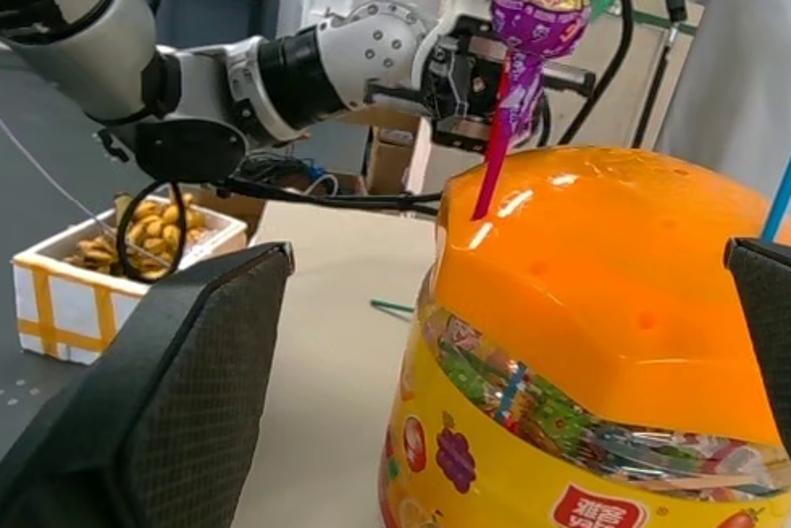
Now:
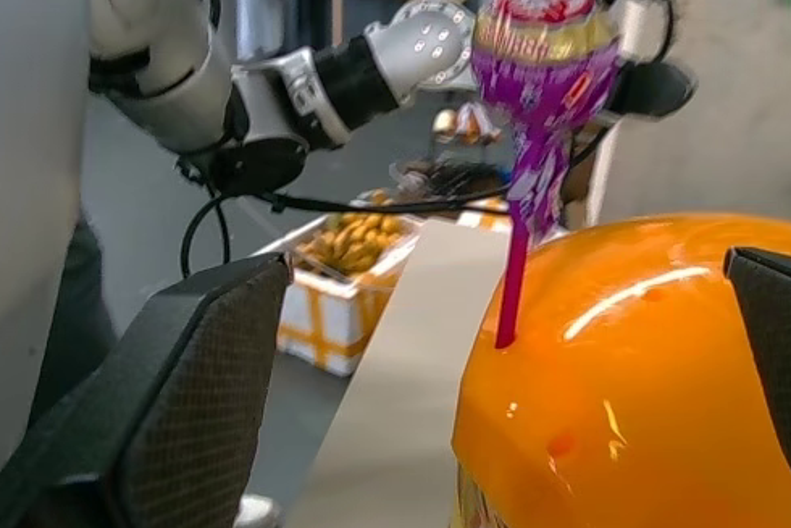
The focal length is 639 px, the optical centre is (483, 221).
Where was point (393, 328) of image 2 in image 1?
hidden
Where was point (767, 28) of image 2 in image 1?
hidden
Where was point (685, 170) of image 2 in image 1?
hidden
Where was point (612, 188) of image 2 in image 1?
[432, 178]
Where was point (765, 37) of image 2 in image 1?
hidden
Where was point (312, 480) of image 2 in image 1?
hidden
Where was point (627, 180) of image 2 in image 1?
[446, 170]
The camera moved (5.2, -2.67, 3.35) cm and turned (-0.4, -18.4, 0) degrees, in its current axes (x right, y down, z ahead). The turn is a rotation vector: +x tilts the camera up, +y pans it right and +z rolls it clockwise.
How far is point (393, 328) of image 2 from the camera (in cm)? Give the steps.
In image 1: hidden, so can't triangulate
Depth ≈ 51.3 cm
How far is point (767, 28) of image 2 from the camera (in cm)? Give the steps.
In image 1: hidden, so can't triangulate
Depth ≈ 88.6 cm
